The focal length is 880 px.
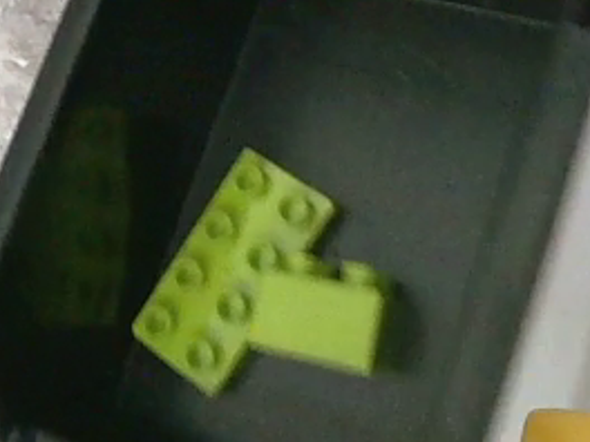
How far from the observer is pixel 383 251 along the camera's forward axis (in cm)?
24.7

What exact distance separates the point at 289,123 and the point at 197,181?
0.03 m

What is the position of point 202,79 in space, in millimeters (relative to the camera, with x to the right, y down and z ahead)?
(-28, -42, 256)

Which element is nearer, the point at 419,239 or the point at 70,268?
the point at 70,268

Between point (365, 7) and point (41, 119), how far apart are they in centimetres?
10.9

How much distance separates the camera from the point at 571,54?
16.4 centimetres

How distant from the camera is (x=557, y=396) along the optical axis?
0.515 ft

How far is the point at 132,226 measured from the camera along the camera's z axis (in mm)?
245

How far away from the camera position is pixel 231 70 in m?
0.27

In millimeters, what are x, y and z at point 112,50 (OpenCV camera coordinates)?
(-45, -42, 211)

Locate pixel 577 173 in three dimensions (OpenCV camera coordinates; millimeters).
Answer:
(50, -9, 161)

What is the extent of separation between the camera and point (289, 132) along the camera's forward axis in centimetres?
26.2

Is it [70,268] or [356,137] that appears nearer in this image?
[70,268]

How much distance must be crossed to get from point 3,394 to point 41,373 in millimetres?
13

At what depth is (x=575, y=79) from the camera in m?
0.16

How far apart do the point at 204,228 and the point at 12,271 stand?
0.215 feet

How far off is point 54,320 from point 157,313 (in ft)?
0.12

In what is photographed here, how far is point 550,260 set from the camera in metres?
0.16

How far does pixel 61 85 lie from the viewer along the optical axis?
7.86 inches

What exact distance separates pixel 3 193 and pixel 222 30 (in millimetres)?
89
